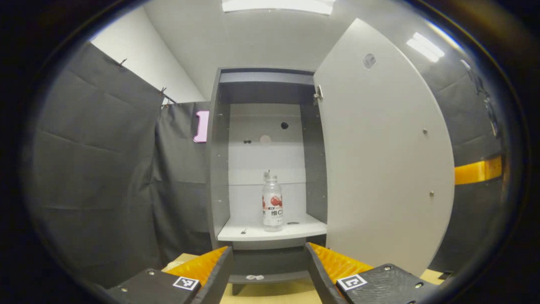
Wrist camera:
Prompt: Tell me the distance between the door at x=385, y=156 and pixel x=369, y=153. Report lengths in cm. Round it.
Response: 5 cm

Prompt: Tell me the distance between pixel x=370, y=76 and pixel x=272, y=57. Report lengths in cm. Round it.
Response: 258 cm

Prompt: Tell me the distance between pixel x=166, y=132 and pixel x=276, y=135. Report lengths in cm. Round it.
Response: 102 cm

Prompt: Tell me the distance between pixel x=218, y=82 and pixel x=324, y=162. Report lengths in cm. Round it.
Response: 49 cm

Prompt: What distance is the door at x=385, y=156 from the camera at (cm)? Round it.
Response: 24 cm

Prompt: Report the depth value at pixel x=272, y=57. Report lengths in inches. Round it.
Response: 88 in

